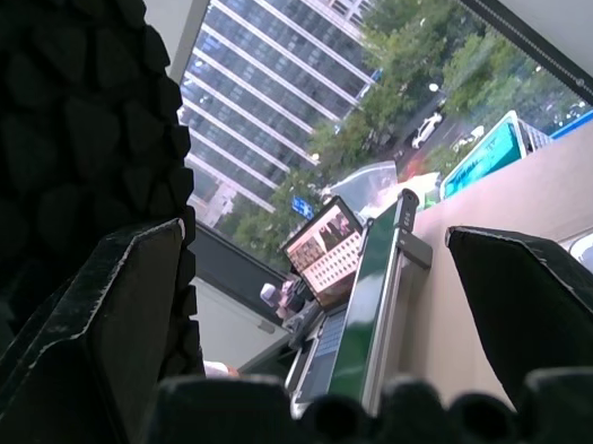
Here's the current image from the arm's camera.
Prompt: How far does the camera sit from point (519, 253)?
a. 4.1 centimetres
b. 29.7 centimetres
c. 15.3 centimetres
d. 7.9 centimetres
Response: d.

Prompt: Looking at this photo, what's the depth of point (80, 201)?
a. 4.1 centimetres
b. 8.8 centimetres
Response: b.

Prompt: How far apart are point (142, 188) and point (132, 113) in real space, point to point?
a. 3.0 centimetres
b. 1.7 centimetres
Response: b.

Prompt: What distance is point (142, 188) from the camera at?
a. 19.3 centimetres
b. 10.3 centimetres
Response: b.

